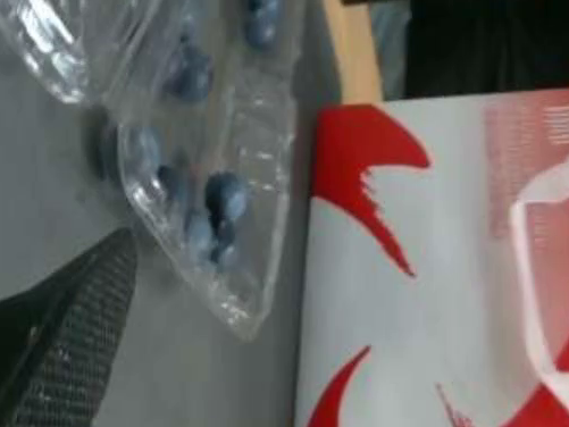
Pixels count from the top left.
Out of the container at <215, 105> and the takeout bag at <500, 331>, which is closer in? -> The container.
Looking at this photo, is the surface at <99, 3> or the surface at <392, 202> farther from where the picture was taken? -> The surface at <392, 202>.
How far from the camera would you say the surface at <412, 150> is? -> 16.6 inches.
